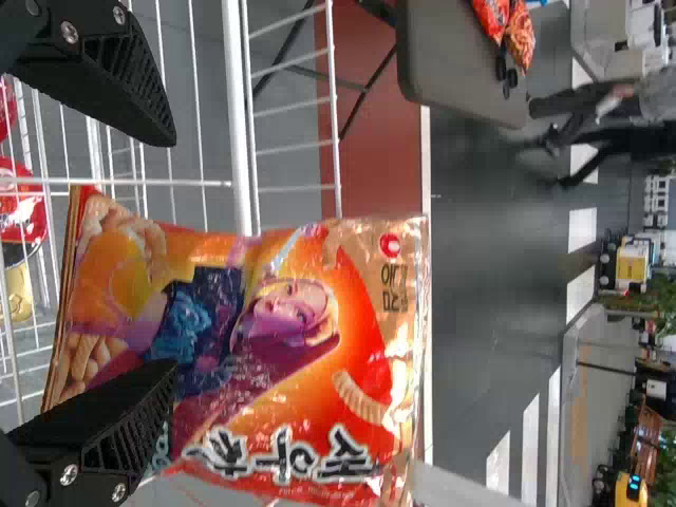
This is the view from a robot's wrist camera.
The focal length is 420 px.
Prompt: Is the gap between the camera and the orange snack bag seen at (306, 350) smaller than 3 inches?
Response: Nope.

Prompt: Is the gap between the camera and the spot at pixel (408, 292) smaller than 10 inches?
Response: Yep.

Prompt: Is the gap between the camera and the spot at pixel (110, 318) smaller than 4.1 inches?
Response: Nope.

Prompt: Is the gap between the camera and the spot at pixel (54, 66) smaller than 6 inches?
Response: Yep.

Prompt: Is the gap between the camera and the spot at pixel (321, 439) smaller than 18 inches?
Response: Yep.

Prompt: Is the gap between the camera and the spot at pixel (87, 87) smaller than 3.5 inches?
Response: Nope.

